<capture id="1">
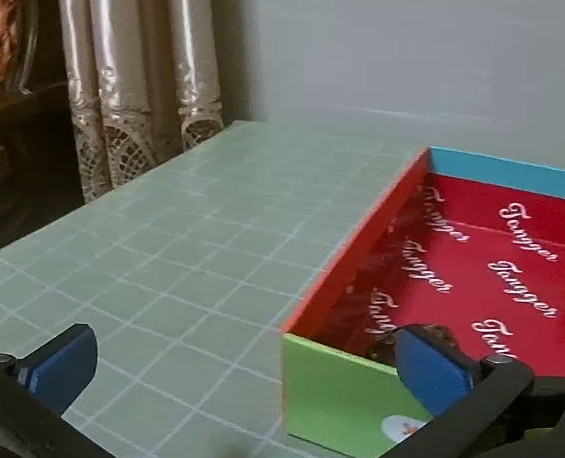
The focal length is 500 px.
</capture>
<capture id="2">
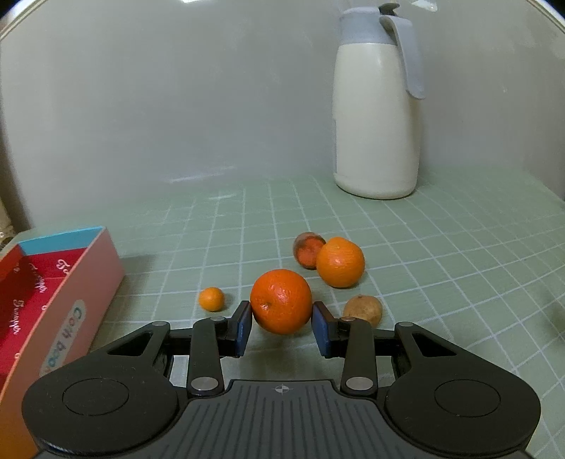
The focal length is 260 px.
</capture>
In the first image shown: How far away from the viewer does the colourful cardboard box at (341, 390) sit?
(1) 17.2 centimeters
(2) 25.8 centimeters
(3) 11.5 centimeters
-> (1) 17.2 centimeters
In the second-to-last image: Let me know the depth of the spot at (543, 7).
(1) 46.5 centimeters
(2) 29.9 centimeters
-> (1) 46.5 centimeters
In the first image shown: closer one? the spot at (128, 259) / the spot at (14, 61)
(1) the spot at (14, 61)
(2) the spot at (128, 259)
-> (2) the spot at (128, 259)
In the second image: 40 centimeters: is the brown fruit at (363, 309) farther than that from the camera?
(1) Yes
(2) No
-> (2) No
